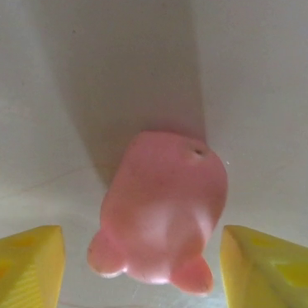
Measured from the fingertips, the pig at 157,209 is 19 mm away.
